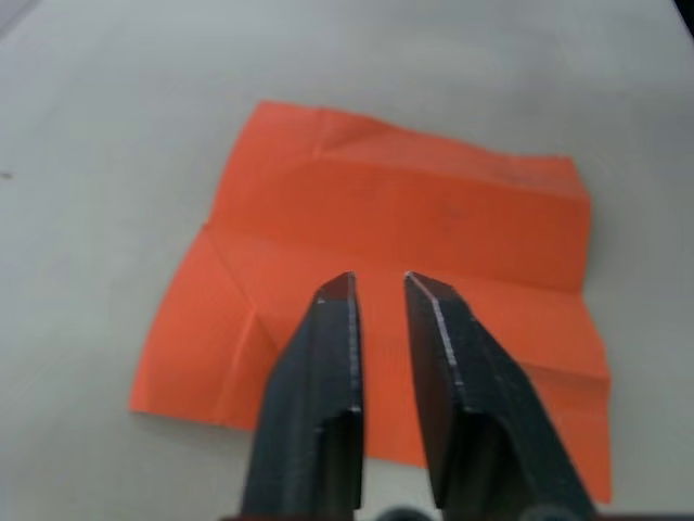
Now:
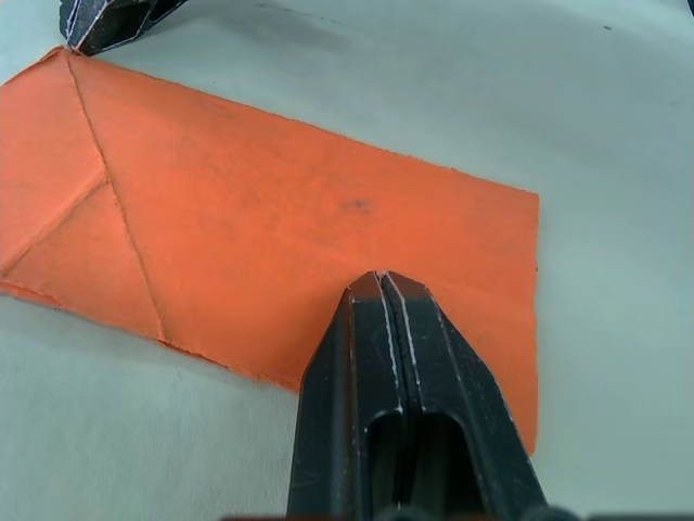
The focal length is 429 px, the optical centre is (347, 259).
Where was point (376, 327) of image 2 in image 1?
on the gripper
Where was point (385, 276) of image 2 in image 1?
on the gripper
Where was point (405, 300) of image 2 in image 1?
on the gripper
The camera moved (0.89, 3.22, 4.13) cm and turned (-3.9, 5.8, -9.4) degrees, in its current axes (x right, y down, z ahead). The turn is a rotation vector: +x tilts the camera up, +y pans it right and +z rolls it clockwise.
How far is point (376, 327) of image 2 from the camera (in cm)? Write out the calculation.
Match in image 1: it moves with the camera, so can't triangulate
Depth by eye ≈ 6.8 cm
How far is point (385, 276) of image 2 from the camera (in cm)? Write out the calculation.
Match in image 1: it moves with the camera, so can't triangulate
Depth by eye ≈ 8.4 cm
